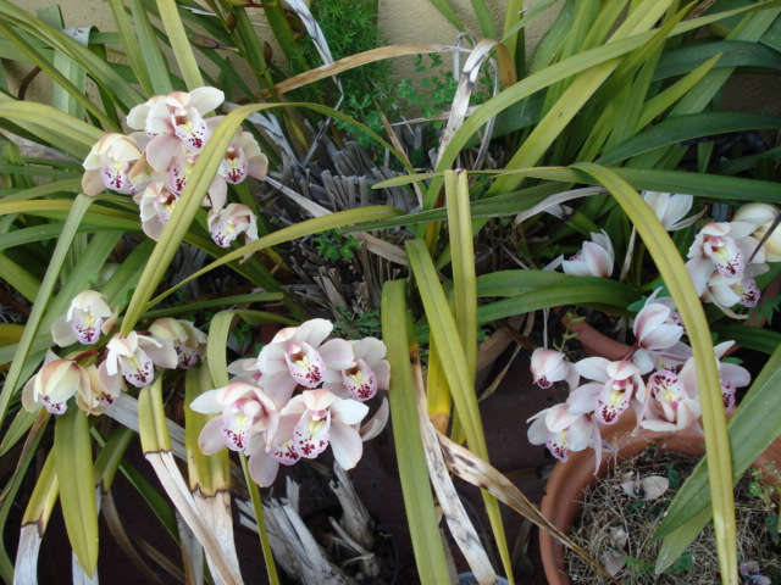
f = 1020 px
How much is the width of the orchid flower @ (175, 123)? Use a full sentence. From the image, the width of the orchid flower @ (175, 123) is estimated at 0.08 m.
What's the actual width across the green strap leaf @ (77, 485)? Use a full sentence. A grasp on the green strap leaf @ (77, 485) requires a jaw opening of about 0.03 m.
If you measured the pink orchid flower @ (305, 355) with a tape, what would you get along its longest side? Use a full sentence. The longest side of the pink orchid flower @ (305, 355) is approximately 0.08 m.
